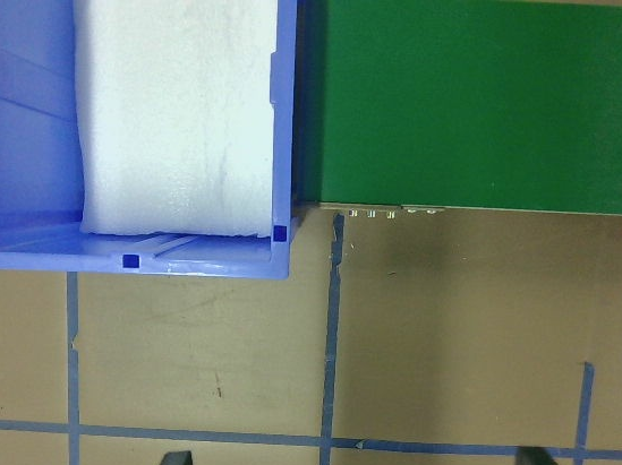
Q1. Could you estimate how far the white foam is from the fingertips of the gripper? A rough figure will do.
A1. 34 cm from the fingertips.

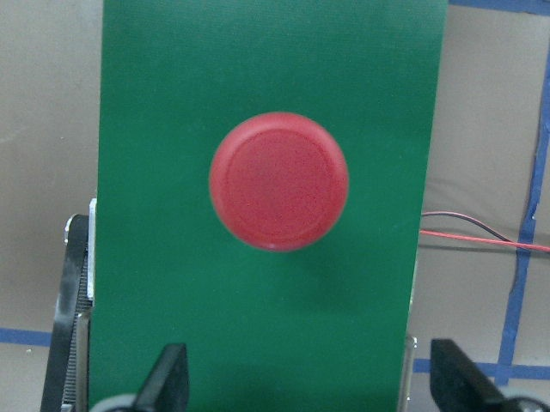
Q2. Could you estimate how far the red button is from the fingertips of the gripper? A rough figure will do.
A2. 7 cm from the fingertips.

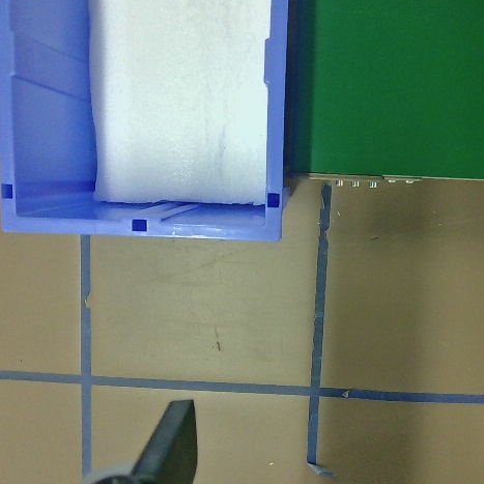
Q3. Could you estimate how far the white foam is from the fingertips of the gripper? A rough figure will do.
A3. 35 cm from the fingertips.

